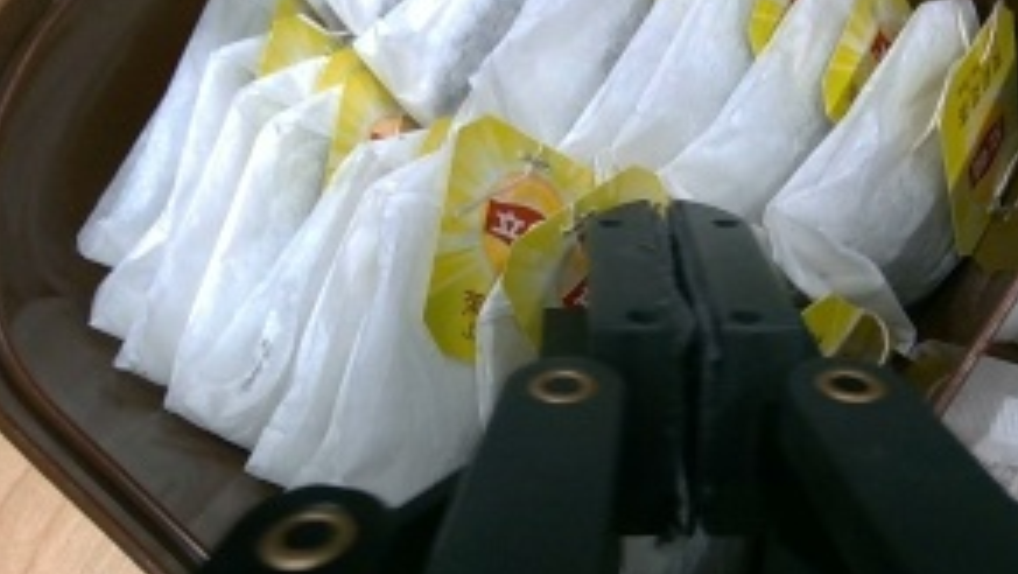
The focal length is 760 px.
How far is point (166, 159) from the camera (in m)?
0.12
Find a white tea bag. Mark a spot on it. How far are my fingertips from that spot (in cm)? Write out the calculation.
Where the fingertips would meet: at (645, 254), depth ≈ 10.8 cm
White tea bag: at (145, 358), depth ≈ 11.3 cm
Forward = object depth − fingertip depth = 11.3 − 10.8 = 0.5 cm
Right of the fingertips ≈ -7.4 cm
Down from the fingertips ≈ 1.5 cm
Total distance = √(forward² + right² + down²) = √(0.5² + (-7.4)² + 1.5²) = 7.6 cm
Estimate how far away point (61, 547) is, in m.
0.15
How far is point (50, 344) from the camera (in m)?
0.10
